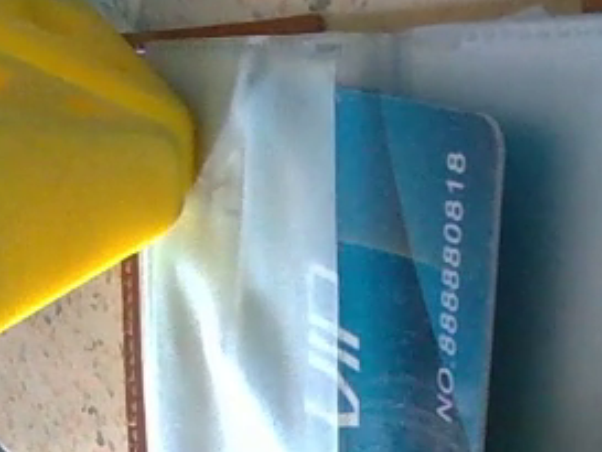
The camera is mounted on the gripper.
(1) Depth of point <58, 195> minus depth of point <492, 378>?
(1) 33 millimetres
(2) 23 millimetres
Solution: (2)
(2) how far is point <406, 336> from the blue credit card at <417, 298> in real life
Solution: 5 millimetres
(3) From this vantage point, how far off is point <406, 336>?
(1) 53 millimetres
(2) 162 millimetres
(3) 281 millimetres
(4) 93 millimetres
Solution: (4)
